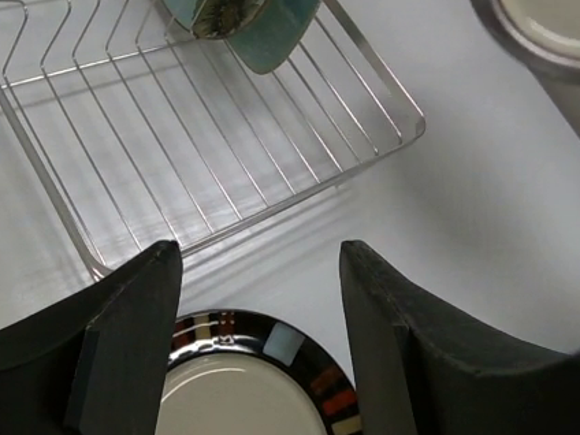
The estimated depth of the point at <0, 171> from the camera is 418 millimetres.
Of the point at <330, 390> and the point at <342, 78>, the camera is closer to the point at <330, 390>.
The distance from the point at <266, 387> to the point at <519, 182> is 413 millimetres.
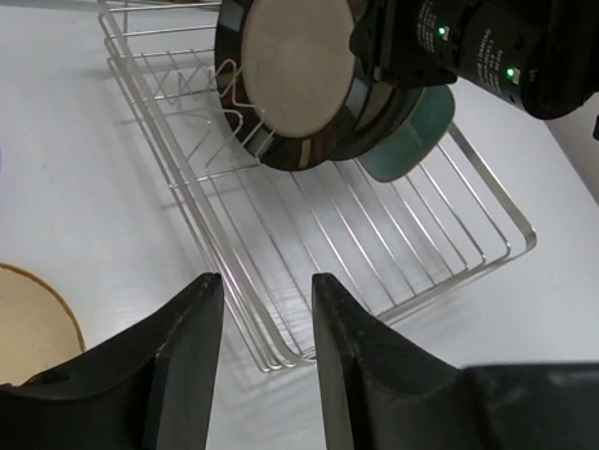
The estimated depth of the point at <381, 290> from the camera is 534 millimetres.
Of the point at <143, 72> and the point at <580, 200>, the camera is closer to the point at <143, 72>.
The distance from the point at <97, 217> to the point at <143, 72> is 195 millimetres.
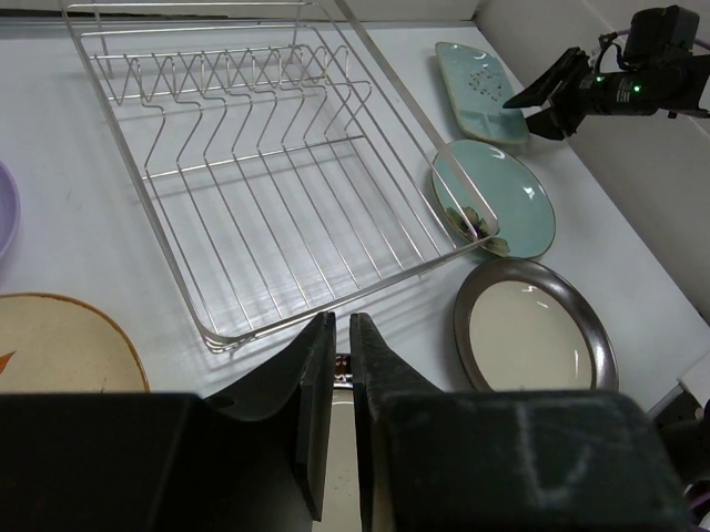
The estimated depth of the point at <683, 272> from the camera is 703 millimetres.
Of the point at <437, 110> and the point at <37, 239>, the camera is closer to the point at <37, 239>.
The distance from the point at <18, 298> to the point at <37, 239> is 71 millimetres.
